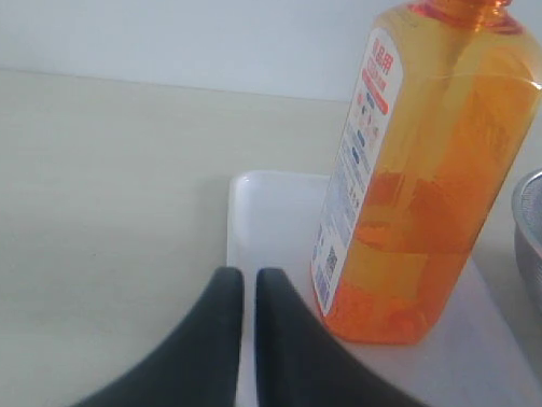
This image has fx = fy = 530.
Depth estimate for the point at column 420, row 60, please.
25.6 cm.
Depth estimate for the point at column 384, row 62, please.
27.9 cm.
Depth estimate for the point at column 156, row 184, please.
48.8 cm.
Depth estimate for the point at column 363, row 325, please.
35.5 cm.
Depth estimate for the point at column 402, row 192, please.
29.1 cm.
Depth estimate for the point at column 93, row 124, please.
56.6 cm.
